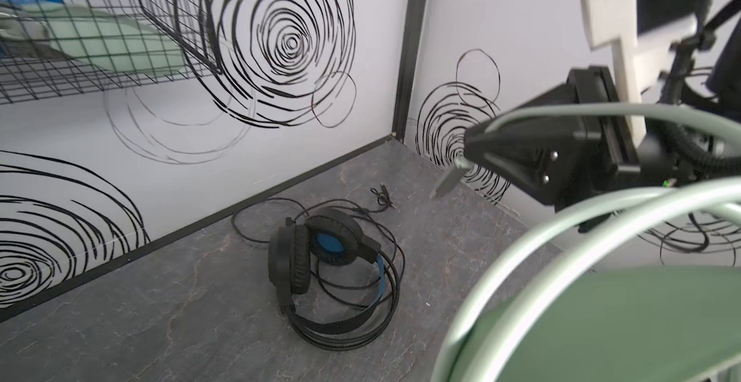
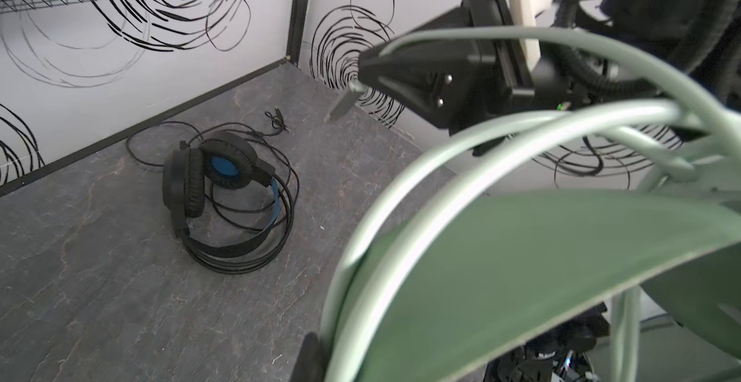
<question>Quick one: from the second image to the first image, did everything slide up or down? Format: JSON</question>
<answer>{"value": "down"}</answer>
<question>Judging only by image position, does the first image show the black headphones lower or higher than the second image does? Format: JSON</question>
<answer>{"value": "lower"}</answer>
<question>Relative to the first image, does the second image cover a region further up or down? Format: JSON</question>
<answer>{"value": "down"}</answer>
